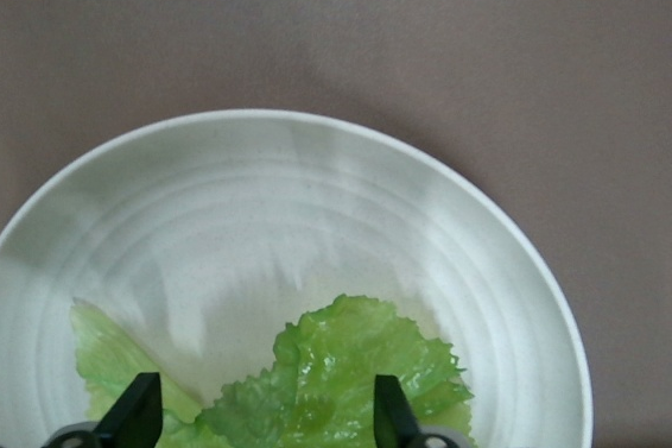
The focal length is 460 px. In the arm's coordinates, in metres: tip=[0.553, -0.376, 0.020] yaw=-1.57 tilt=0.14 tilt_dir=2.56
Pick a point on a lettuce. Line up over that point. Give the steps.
Lettuce: pixel (285, 443)
Where the gripper would land: (267, 408)
Gap right in the picture ~ 0.007 m
Gap up in the picture ~ -0.015 m
Picture right, in the arm's axes = (cos(yaw), sin(yaw)) = (cos(-1.57), sin(-1.57)) = (0.001, -1.000)
Picture up, in the arm's axes = (-sin(yaw), cos(yaw)) = (1.000, 0.001)
Move = gap right * picture right + gap up * picture up = 0.007 * (0.001, -1.000) + (-0.015) * (1.000, 0.001) = (-0.015, -0.007) m
New position = tip + move = (0.553, -0.376) + (-0.015, -0.007) = (0.538, -0.383) m
Length of the move = sqrt((-0.015)**2 + (-0.007)**2) = 0.017 m
Lined up to begin with (within 0.02 m)? 0.017 < 0.02, so yes
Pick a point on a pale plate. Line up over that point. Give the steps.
Pale plate: pixel (211, 226)
Where the gripper would land: (267, 408)
Gap right in the picture ~ -0.021 m
Gap up in the picture ~ 0.063 m
Picture right, in the arm's axes = (cos(yaw), sin(yaw)) = (cos(-1.57), sin(-1.57)) = (0.001, -1.000)
Picture up, in the arm's axes = (-sin(yaw), cos(yaw)) = (1.000, 0.001)
Move = gap right * picture right + gap up * picture up = -0.021 * (0.001, -1.000) + 0.063 * (1.000, 0.001) = (0.063, 0.021) m
New position = tip + move = (0.553, -0.376) + (0.063, 0.021) = (0.616, -0.355) m
Length of the move = sqrt(0.063**2 + 0.021**2) = 0.066 m
Lined up to begin with (within 0.02 m)? 0.066 >= 0.02, so no
